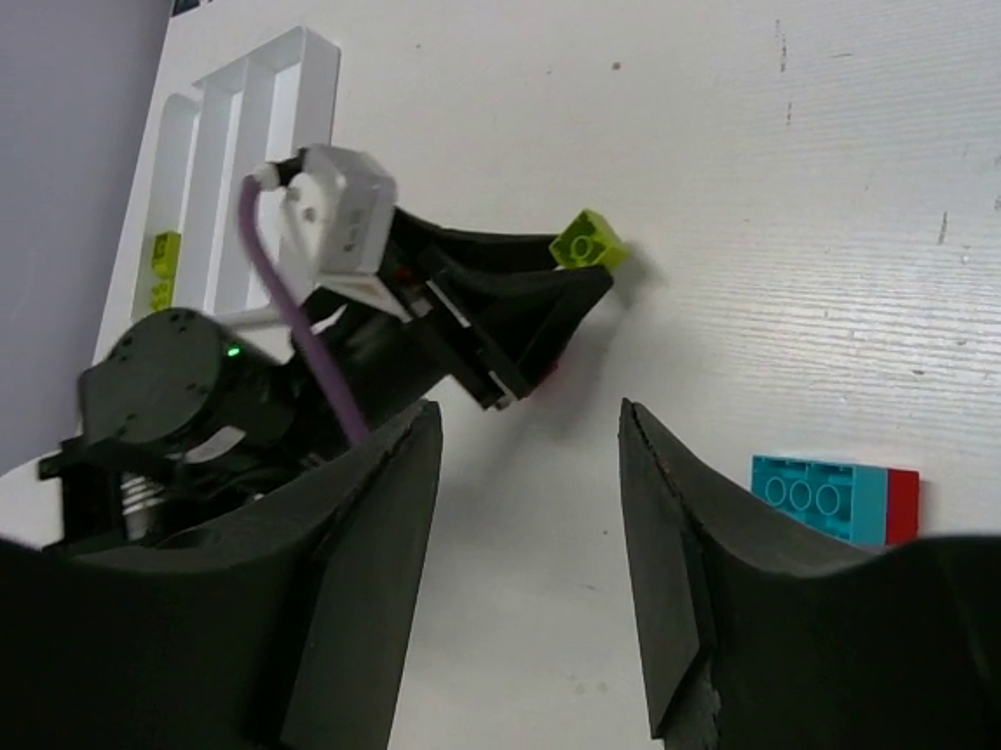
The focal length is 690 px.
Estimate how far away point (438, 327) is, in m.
0.313
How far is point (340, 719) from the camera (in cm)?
8.4
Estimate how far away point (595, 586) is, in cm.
38.9
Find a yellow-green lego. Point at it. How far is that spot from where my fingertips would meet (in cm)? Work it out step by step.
Where the fingertips would meet: at (529, 418), depth ≈ 14.9 cm
Yellow-green lego: at (586, 243), depth ≈ 38.2 cm
Forward = object depth − fingertip depth = 38.2 − 14.9 = 23.3 cm
Right of the fingertips ≈ 2.2 cm
Down from the fingertips ≈ -7.1 cm
Straight-line distance = √(forward² + right² + down²) = √(23.3² + 2.2² + (-7.1)²) = 24.5 cm
